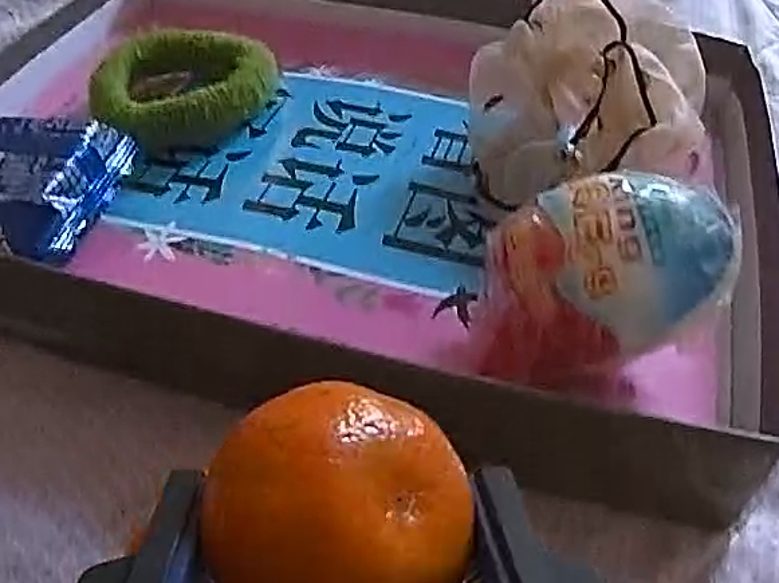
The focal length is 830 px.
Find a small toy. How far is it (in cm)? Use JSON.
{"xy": [609, 266], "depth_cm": 19.0}
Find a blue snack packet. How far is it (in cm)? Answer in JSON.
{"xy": [28, 186], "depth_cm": 25.0}
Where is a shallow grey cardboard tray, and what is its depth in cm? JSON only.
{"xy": [571, 446], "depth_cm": 19.1}
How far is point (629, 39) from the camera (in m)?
0.274
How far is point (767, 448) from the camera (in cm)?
17.3
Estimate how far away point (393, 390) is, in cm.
19.9
